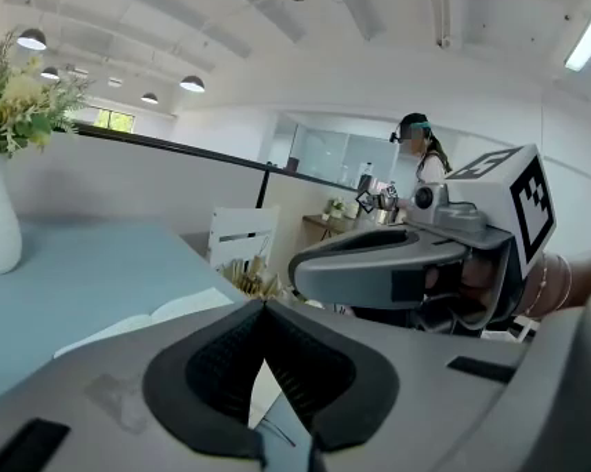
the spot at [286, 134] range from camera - 4.85 m
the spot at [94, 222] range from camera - 0.42 m
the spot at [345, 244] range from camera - 0.16 m
